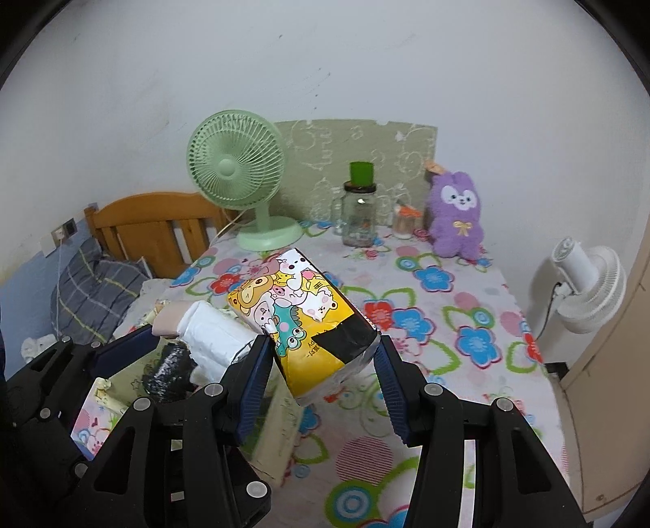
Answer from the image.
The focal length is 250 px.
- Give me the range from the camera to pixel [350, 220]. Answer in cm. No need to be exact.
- about 53cm
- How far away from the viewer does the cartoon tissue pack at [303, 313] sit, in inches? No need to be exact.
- about 4in
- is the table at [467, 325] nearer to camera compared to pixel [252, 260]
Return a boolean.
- true
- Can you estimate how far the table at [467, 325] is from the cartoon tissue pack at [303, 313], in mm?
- about 346mm
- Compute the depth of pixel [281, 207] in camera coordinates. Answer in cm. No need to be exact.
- about 70cm
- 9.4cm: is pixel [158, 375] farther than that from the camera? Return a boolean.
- true
